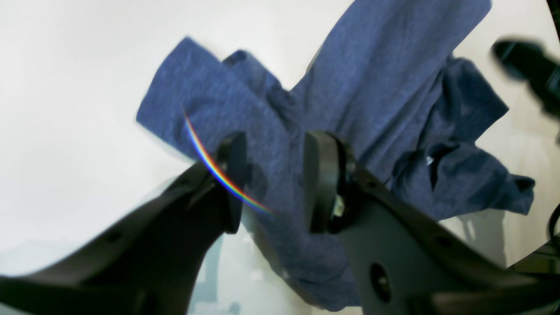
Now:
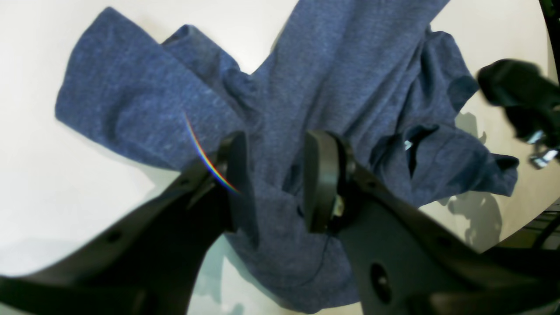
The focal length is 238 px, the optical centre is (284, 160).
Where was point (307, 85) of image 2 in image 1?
[338, 102]
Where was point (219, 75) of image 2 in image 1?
[264, 90]
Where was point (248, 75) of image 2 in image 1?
[288, 91]
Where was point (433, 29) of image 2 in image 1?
[454, 57]
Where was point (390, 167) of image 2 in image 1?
[412, 180]
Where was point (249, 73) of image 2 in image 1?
[289, 90]
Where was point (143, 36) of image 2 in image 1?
[213, 58]
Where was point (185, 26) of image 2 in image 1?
[240, 51]
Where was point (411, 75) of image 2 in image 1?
[433, 97]
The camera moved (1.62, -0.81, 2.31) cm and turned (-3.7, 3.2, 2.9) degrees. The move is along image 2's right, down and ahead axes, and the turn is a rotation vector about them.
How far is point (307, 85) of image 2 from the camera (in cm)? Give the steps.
Same point in image 1: (338, 102)
Lens distortion: small
Corrected for the turn = (338, 102) rotated by (3.7, -3.2, -2.9) degrees = (322, 84)
Disparity in x = 322 - 307 = 15 px
Pixels from centre = 322 - 284 = 38 px
Depth = (focal length × move right - pixels from centre × move ahead) / disparity = (238 × 1.62 - 38 × 2.31) / 15 = (385.56 - 87.78) / 15 = 297.78 / 15 = 19.9 cm
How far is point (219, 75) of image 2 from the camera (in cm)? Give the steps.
Same point in image 1: (264, 90)
Lens distortion: small
Corrected for the turn = (264, 90) rotated by (3.7, -3.2, -2.9) degrees = (246, 74)
Disparity in x = 246 - 219 = 27 px
Pixels from centre = 246 - 284 = -38 px
Depth = (focal length × move right - pixels from centre × move ahead) / disparity = (238 × 1.62 - (-38) × 2.31) / 27 = (385.56 - (-87.78)) / 27 = 473.34 / 27 = 17.5 cm
